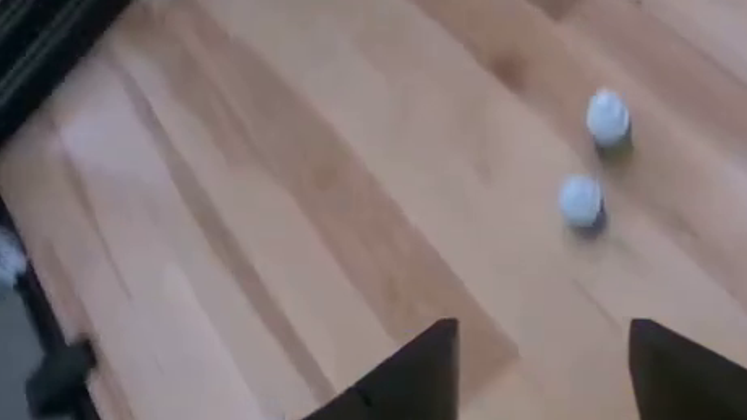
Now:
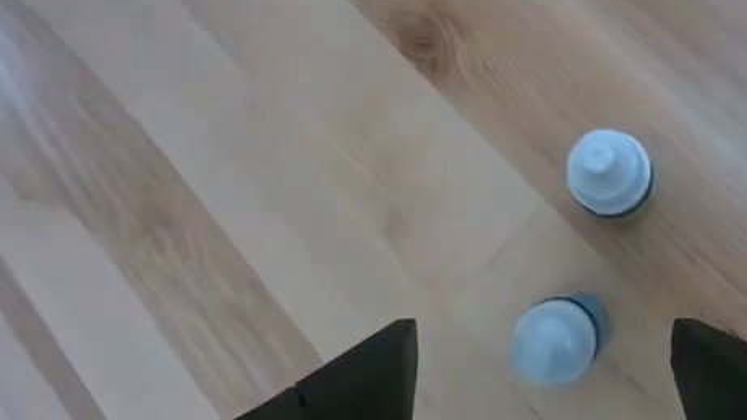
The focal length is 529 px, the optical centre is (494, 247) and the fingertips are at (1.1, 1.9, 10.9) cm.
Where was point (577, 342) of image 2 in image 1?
[591, 192]
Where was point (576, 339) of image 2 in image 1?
[590, 190]
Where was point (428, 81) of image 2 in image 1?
[510, 93]
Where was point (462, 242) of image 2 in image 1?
[523, 174]
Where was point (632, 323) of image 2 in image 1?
[622, 213]
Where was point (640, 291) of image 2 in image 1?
[625, 195]
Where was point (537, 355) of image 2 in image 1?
[569, 195]
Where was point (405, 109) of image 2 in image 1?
[495, 108]
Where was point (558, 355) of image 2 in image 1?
[581, 196]
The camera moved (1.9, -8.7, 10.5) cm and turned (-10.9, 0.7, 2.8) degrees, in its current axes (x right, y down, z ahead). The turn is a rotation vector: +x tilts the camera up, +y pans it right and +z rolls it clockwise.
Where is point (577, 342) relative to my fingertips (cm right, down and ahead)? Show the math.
In image 1: (591, 192)
Lens distortion: small
With the camera's turn undone = (591, 192) rotated by (10.9, -0.7, -2.8) degrees = (583, 82)
Disparity in y = 82 − 342 = -260 px
Pixels from centre = 82 − 247 = -165 px
Depth = (focal length × move down − pixels from centre × move ahead) / disparity = (529 × (-8.7) − (-165) × 10.5) / (-260) = (-4602.3 − (-1732.5)) / (-260) = -2869.8 / (-260) = 11.0 cm
Right of the camera = (x − centre x) × depth / focal length = (577 − 494) × 11.0 / 529 = 1.7 cm
Down from the camera = (y − centre y) × depth / focal length = (342 − 247) × 11.0 / 529 = 2.0 cm
From the fingertips = (right, down, depth) − fingertips = (1.7, 2.0, 11.0) − (1.1, 1.9, 10.9) = (0.6, 0.1, 0.1) cm
If I closed now, would that point be between the fingertips? yes
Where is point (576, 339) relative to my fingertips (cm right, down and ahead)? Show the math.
In image 1: (590, 190)
Lens distortion: small
With the camera's turn undone = (590, 190) rotated by (10.9, -0.7, -2.8) degrees = (582, 80)
Disparity in y = 80 − 339 = -259 px
Pixels from centre = 80 − 247 = -167 px
Depth = (focal length × move down − pixels from centre × move ahead) / disparity = (529 × (-8.7) − (-167) × 10.5) / (-259) = (-4602.3 − (-1753.5)) / (-259) = -2848.8 / (-259) = 11.0 cm
Right of the camera = (x − centre x) × depth / focal length = (576 − 494) × 11.0 / 529 = 1.7 cm
Down from the camera = (y − centre y) × depth / focal length = (339 − 247) × 11.0 / 529 = 1.9 cm
From the fingertips = (right, down, depth) − fingertips = (1.7, 1.9, 11.0) − (1.1, 1.9, 10.9) = (0.6, 0.0, 0.1) cm
If I closed now, would that point be between the fingertips? yes
